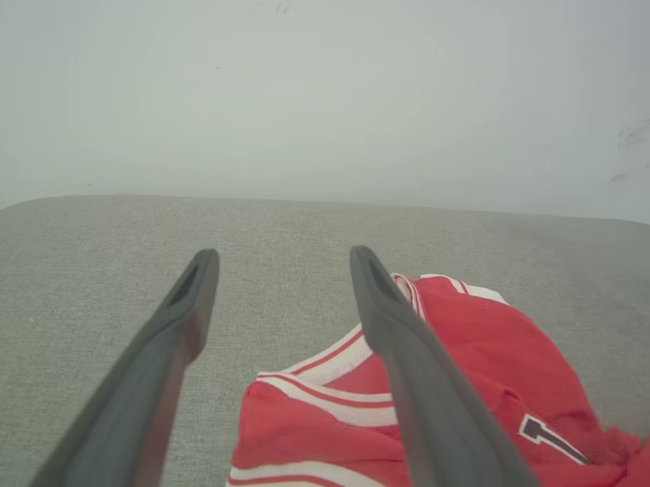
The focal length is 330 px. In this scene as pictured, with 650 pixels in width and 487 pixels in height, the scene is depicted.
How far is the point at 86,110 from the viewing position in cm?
54.8

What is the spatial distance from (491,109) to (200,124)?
54.3 centimetres

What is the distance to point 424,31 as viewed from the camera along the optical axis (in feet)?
1.791

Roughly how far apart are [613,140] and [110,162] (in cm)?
101.1

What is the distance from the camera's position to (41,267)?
1.002ft

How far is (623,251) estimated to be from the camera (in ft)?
1.521

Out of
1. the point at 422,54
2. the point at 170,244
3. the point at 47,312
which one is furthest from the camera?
the point at 422,54

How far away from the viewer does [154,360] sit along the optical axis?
64 millimetres

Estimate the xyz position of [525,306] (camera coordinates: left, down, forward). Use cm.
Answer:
(-19.4, 6.1, 33.4)

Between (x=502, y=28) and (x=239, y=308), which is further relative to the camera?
(x=502, y=28)

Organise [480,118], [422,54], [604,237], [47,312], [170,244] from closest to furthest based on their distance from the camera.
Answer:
[47,312] → [170,244] → [604,237] → [422,54] → [480,118]

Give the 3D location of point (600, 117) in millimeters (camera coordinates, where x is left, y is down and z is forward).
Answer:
(-542, -248, 659)

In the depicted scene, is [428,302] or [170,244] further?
[170,244]

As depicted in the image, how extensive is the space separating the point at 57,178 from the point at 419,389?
791 millimetres

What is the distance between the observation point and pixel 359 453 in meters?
0.183

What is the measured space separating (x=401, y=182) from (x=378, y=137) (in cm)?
10.9

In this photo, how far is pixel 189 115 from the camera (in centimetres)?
57.4

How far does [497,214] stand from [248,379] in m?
0.462

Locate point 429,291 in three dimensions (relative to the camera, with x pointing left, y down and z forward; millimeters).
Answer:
(-93, 43, 306)

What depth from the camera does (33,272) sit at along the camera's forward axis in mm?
300

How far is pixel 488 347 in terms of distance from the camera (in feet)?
0.801

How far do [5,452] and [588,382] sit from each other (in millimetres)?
410

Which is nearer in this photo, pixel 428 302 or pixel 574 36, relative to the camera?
pixel 428 302
